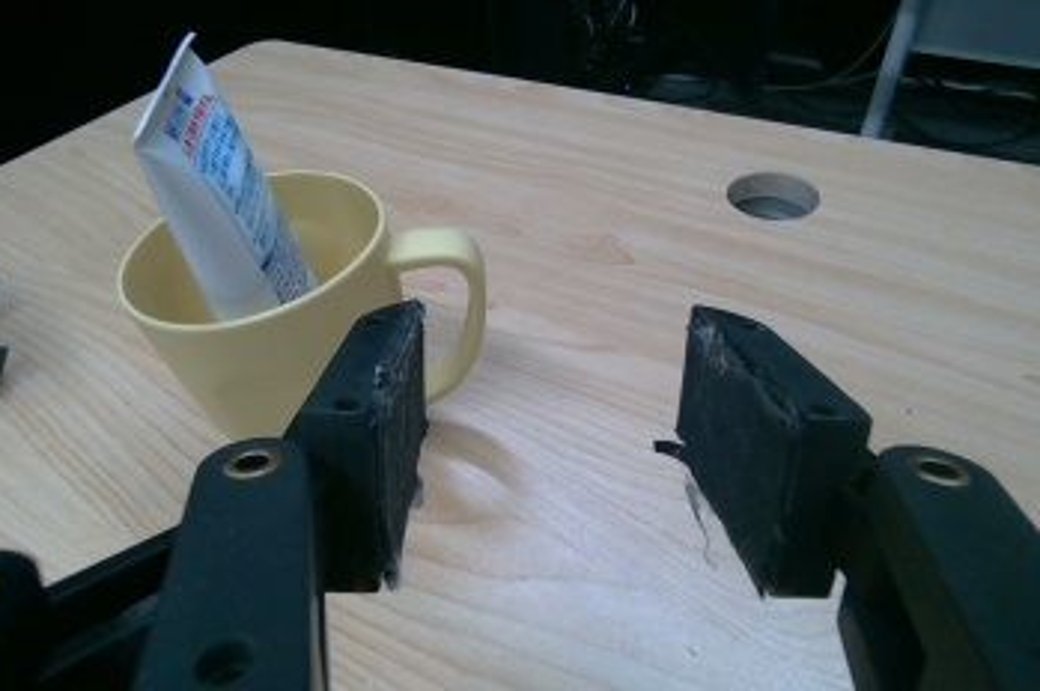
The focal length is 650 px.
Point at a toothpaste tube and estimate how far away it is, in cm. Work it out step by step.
Position in the image: (222, 207)
Opposite edges: (160, 88), (271, 309)
Size in the image = √((271 - 160)² + (309 - 88)²) = 247 px
Actual size ≈ 6.4 cm
Distance from the camera = focal length · actual size / size in the image = 650 · 6.4 / 247 = 16.8 cm
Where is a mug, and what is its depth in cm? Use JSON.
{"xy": [245, 361], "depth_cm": 19.0}
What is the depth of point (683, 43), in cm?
182.9
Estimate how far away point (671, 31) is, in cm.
178.7
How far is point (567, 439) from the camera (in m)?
0.26
